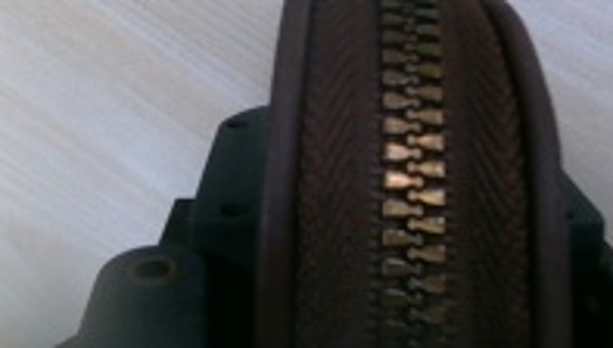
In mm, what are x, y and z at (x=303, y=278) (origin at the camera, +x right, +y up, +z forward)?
(0, -11, 71)

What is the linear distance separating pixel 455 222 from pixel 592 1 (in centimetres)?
10.5

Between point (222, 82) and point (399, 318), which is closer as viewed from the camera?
point (399, 318)

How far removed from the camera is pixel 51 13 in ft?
0.592

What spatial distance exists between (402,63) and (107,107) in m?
0.125

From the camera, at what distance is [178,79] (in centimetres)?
17.6

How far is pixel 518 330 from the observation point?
0.071m

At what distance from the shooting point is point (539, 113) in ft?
0.249

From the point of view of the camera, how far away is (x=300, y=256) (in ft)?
0.235

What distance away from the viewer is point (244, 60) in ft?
0.563

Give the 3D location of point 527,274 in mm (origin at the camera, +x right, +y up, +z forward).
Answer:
(23, -11, 73)

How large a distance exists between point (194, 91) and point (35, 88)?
4.7cm

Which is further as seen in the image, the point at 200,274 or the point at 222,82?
the point at 222,82

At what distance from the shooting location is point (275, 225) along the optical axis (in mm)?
72

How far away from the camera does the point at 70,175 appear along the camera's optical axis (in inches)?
7.45

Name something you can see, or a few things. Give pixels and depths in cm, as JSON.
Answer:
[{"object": "pouch", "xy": [412, 138], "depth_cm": 7.2}]

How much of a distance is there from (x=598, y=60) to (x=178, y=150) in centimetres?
10.7

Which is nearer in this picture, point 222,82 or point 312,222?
point 312,222
